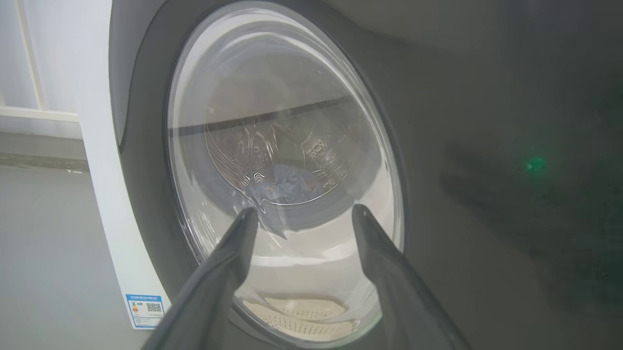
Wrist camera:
Point column 107, row 185 and point column 132, row 298: which is further from the camera?
[A] point column 107, row 185
[B] point column 132, row 298
Answer: B
distance camera point column 104, row 285
[A] 59 centimeters
[B] 128 centimeters
Answer: A
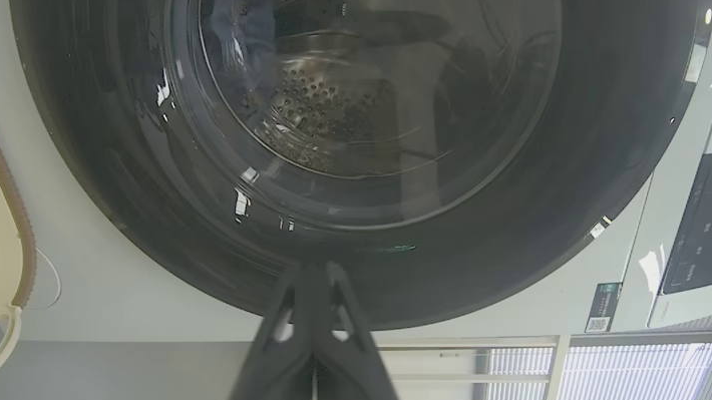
Point column 442, row 367 and point column 114, row 71: which is further from the camera?
[A] point column 114, row 71
[B] point column 442, row 367
Answer: B
distance camera point column 139, row 202
[A] 39 centimeters
[B] 26 centimeters
Answer: A
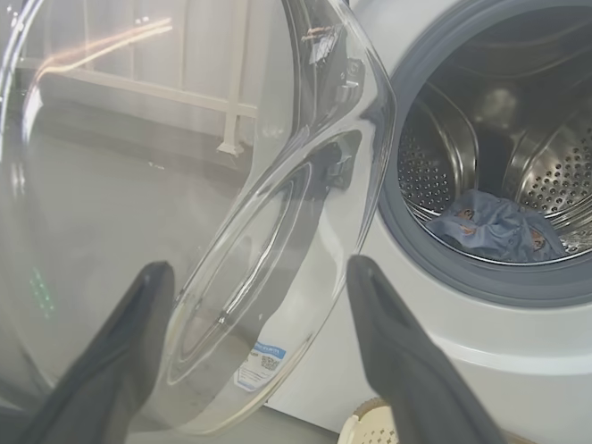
Point column 571, row 96 and point column 506, row 270: which is further from the camera?
[A] point column 571, row 96
[B] point column 506, row 270
Answer: A
distance camera point column 474, row 297
[A] 26 centimeters
[B] 51 centimeters
Answer: B
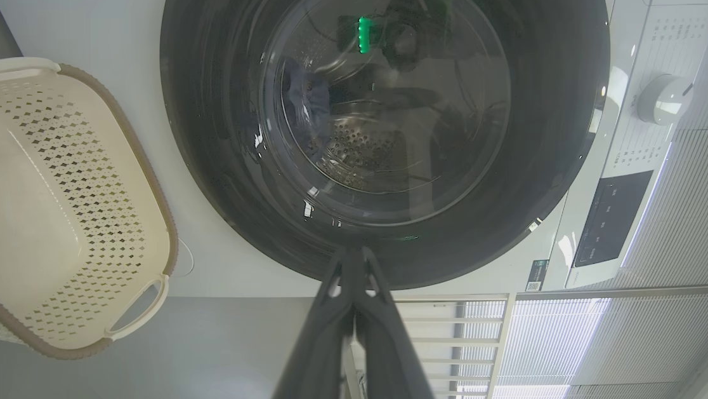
Point column 235, row 16 and point column 257, row 168: which is further from the camera?
[A] point column 235, row 16
[B] point column 257, row 168
Answer: B
distance camera point column 204, row 391
[A] 37 centimeters
[B] 71 centimeters
Answer: B
